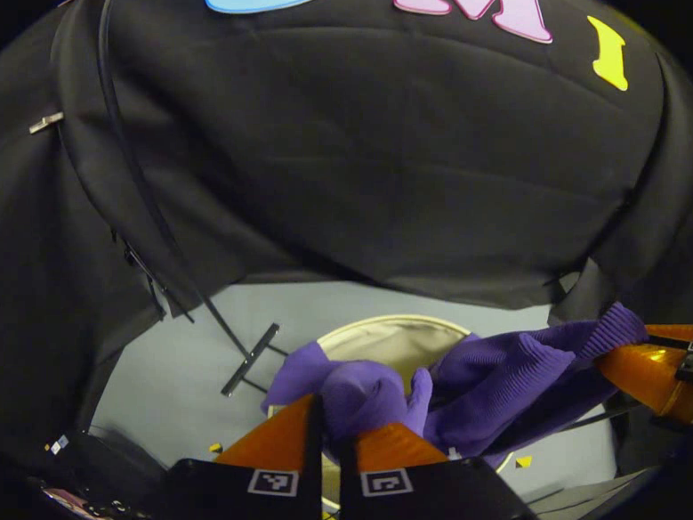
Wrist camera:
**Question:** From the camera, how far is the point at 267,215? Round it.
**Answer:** 27 inches

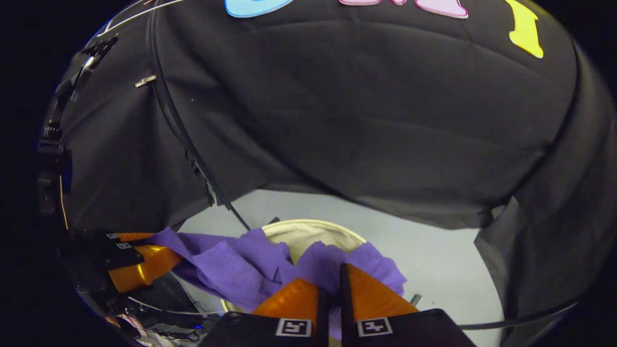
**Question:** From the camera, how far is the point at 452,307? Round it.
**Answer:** 21 inches

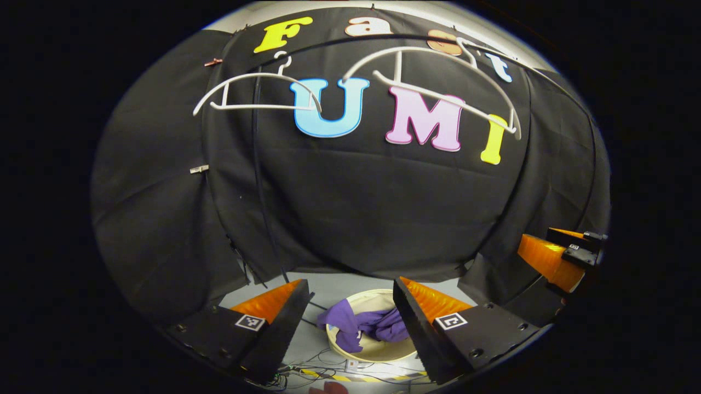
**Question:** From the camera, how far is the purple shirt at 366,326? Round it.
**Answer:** 19 inches

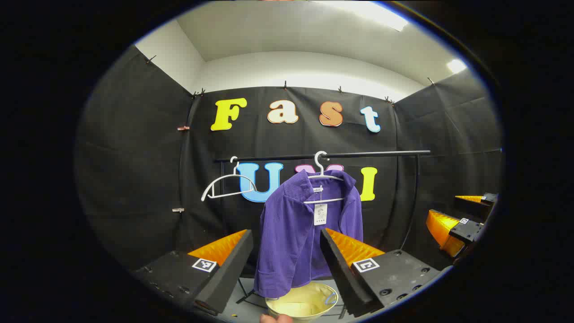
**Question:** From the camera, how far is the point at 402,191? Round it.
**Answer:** 34 inches

